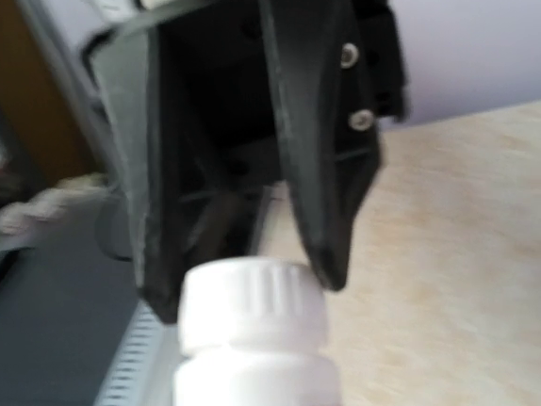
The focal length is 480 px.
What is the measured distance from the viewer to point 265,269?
89 mm

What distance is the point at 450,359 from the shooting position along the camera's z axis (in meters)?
0.355

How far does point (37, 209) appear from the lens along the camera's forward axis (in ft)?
2.649

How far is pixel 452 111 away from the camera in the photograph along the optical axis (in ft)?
2.282

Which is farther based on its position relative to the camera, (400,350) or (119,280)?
(119,280)

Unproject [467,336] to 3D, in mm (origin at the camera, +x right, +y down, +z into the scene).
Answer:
(159, 108, 366)

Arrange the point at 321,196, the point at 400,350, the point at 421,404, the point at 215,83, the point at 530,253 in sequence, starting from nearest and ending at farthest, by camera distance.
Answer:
1. the point at 321,196
2. the point at 215,83
3. the point at 421,404
4. the point at 400,350
5. the point at 530,253

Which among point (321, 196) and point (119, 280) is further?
point (119, 280)

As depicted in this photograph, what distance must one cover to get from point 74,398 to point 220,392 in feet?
1.441

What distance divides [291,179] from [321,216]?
1.0 centimetres

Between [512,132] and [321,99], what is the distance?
1.846 ft

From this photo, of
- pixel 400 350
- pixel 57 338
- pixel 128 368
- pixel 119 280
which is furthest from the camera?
pixel 119 280

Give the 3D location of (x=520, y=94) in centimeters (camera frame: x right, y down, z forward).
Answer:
(37.4, -16.1, 66.3)

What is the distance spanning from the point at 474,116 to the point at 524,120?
2.79 inches

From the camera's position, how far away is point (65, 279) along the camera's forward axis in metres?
0.627

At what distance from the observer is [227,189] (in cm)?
16.0

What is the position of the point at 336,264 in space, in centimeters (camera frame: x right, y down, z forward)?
(1.3, 1.2, 9.2)

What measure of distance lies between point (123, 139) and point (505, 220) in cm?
43.8

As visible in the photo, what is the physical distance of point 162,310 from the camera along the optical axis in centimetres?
9.7

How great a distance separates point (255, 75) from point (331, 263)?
78 mm

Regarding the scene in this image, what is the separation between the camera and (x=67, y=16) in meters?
0.665

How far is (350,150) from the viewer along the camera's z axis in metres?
0.142

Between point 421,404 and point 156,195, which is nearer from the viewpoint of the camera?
point 156,195
